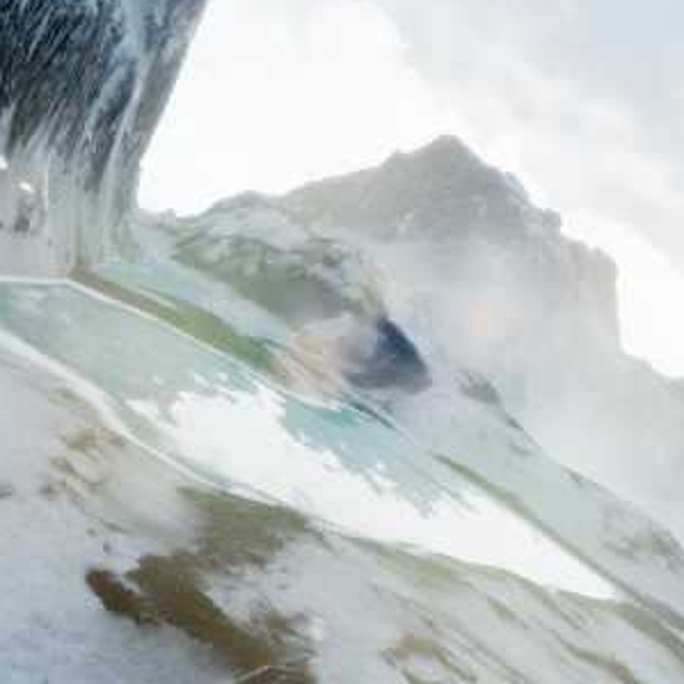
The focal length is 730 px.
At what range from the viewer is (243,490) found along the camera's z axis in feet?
35.6

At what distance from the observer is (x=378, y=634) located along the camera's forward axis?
622 cm

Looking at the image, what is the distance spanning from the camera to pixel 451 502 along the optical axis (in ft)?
73.1

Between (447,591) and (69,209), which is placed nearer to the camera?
(447,591)

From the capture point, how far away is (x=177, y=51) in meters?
28.5

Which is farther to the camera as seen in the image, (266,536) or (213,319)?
(213,319)

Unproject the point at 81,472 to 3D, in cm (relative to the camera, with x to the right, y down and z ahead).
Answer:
(-242, 123, 721)

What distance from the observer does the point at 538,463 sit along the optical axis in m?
36.3

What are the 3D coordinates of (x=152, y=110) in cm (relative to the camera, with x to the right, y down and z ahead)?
(-710, -884, 2883)

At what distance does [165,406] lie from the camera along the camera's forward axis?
1355 centimetres

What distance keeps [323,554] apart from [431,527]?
10.9 meters

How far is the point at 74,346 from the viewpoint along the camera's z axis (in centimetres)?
1362

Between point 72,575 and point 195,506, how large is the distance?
2791 millimetres

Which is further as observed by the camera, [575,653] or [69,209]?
[69,209]

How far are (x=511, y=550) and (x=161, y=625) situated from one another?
18402mm

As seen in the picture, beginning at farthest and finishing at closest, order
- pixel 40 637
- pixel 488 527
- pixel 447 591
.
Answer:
pixel 488 527 > pixel 447 591 > pixel 40 637

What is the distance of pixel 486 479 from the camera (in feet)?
100

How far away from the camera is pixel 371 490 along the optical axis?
58.4 ft

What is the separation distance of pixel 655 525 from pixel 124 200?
93.6 ft

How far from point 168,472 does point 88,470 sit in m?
1.89

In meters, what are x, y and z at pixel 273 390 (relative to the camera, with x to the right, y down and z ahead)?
(-1.88, 1.39, 21.54)

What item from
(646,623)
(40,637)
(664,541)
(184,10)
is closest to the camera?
(40,637)

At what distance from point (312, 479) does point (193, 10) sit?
2150 cm
